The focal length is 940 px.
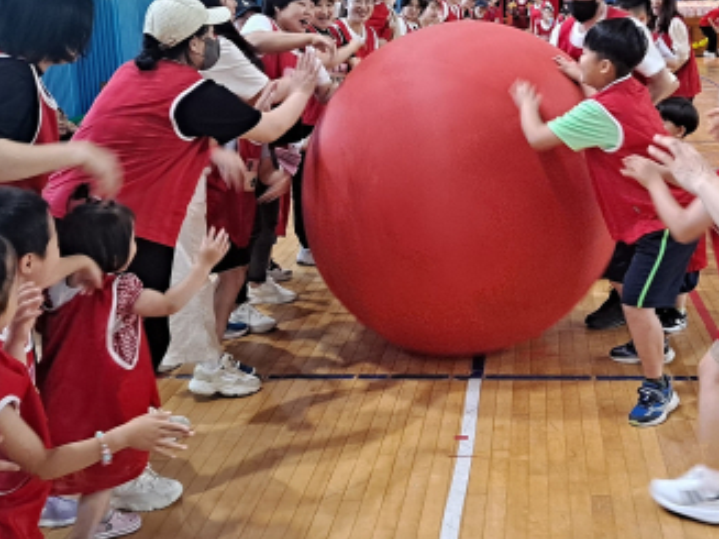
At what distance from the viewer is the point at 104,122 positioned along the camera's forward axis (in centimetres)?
316

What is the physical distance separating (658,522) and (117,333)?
1.74m

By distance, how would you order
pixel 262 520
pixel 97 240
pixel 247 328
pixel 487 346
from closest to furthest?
1. pixel 97 240
2. pixel 262 520
3. pixel 487 346
4. pixel 247 328

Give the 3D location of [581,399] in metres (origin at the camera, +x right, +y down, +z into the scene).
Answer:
(0.91, 0.53, 3.84)

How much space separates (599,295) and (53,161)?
331 centimetres

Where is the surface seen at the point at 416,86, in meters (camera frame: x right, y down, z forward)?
(0.22, -0.71, 3.63)

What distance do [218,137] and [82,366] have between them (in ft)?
2.90

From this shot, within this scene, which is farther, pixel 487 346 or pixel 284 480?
pixel 487 346

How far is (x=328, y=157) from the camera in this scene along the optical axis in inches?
149

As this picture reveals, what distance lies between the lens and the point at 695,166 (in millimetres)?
1974

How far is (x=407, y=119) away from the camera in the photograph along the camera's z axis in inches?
142

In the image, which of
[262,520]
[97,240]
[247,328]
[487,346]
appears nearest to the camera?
[97,240]

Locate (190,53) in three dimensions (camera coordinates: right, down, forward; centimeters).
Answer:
(-58, -74, 325)

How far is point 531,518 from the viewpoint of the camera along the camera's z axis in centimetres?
301

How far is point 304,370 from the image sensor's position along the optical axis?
14.3 feet

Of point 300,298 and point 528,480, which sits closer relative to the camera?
point 528,480

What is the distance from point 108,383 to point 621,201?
6.32 ft

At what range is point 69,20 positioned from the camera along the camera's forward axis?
8.64 feet

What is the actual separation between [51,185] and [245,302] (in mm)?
2061

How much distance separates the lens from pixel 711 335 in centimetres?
444

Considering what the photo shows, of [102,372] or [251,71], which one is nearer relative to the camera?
[102,372]

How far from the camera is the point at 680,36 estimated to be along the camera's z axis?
19.6 ft

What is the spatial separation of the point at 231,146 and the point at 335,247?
75 cm
